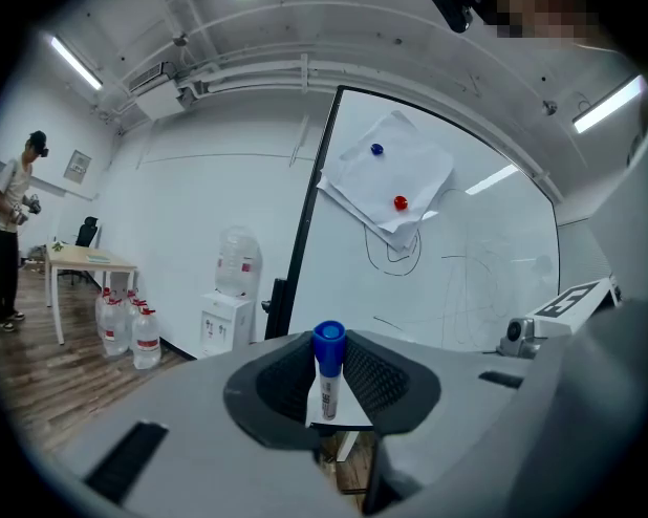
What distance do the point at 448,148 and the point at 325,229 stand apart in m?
0.427

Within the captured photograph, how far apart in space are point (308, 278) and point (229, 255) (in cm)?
95.5

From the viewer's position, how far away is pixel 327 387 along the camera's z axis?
0.363 feet

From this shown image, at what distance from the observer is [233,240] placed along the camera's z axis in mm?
1000

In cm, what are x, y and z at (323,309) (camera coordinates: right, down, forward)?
(-0.1, 9.3, 28.1)

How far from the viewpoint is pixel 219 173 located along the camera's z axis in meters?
1.320

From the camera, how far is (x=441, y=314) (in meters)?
0.282

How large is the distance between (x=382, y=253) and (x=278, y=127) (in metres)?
1.872

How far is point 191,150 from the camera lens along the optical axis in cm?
135.2

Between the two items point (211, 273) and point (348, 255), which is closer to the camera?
point (348, 255)

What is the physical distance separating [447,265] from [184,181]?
2.267m

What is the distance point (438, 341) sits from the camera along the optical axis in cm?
27.7

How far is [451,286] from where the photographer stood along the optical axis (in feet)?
0.944

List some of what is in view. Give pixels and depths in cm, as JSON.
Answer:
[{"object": "blue-capped marker", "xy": [327, 366], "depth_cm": 10.2}]

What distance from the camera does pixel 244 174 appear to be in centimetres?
131.6

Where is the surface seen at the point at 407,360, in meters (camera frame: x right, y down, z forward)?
(0.040, 0.050, 0.064)

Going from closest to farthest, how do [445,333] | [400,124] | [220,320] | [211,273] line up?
[445,333], [400,124], [220,320], [211,273]

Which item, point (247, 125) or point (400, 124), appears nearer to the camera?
point (400, 124)
